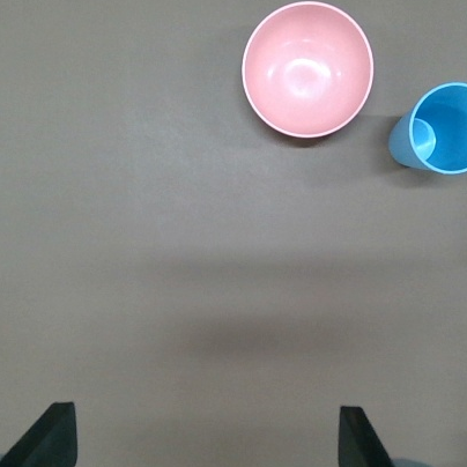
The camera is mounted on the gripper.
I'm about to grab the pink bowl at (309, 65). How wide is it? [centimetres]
about 13.5 cm

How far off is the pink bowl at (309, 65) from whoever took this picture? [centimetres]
about 49.7 cm

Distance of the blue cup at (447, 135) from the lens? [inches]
about 19.4 in

